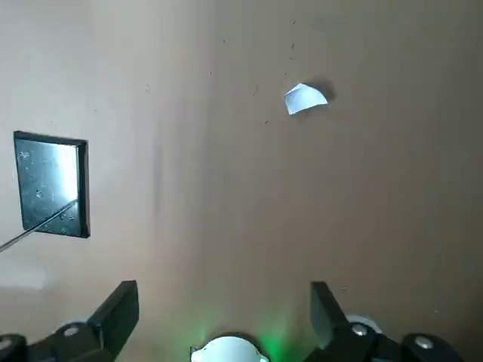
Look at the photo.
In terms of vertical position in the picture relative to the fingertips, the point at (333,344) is further down.
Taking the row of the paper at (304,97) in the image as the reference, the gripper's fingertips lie below it.
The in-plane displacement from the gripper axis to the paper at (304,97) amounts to 11.6 centimeters right and 16.1 centimeters up.
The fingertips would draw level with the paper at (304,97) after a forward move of 38.0 centimeters.
